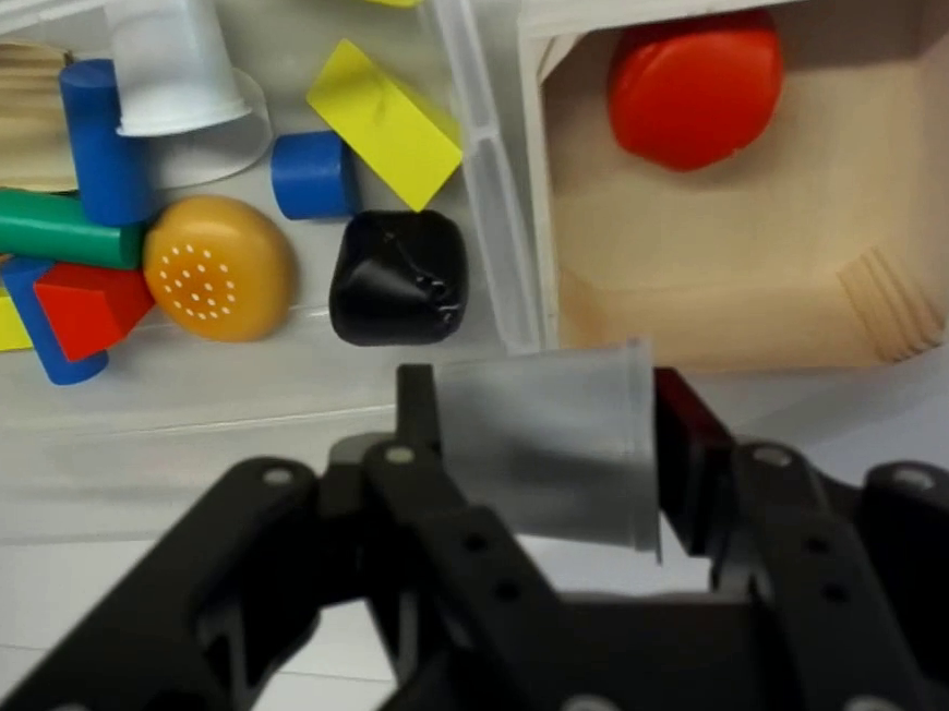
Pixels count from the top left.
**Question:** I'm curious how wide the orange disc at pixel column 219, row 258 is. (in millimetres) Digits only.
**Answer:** 67

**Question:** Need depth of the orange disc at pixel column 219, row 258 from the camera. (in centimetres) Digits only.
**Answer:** 34.1

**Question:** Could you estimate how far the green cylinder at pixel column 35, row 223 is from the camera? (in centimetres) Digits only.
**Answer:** 34.2

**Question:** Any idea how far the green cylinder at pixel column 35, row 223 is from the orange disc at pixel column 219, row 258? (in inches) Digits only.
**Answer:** 3.2

